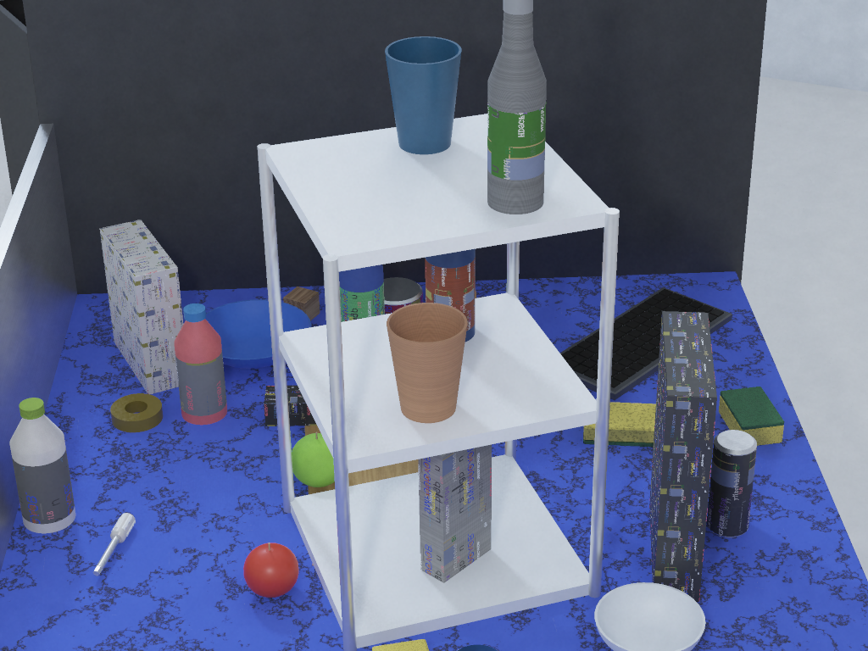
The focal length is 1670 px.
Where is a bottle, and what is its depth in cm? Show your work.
Location: (516, 117)
Edge pixels: (487, 106), (545, 107)
Span in the image = √((545 - 487)² + (107 - 106)²) = 58 px
Real span ≈ 5.9 cm
Depth = focal length × real span / span in the image = 1670 × 5.9 / 58 = 169.9 cm
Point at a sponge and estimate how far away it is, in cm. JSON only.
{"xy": [627, 425], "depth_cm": 228.3}
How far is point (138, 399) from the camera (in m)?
2.372
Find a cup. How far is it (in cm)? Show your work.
Location: (424, 91)
Edge pixels: (423, 36), (423, 153)
Span in the image = 153 - 36 = 117 px
Real span ≈ 13.4 cm
Depth = focal length × real span / span in the image = 1670 × 13.4 / 117 = 191.3 cm
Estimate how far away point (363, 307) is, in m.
2.425
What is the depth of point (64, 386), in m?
2.441
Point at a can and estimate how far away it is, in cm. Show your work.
Location: (731, 483)
Edge pixels: (726, 537), (736, 430)
Span in the image = √((736 - 726)² + (537 - 430)²) = 107 px
Real span ≈ 14.0 cm
Depth = focal length × real span / span in the image = 1670 × 14.0 / 107 = 218.5 cm
